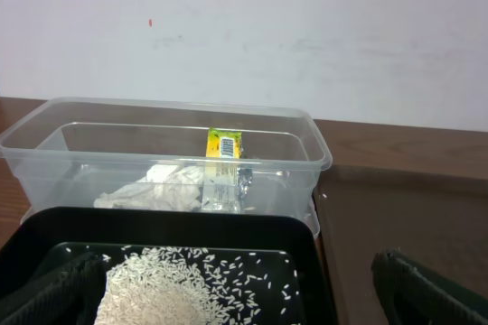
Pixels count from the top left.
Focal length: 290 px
[INFO] lateral correction for the black tray at (x=75, y=228): Left.
[INFO] axial distance tip to the black tray at (x=75, y=228): 0.17 meters.
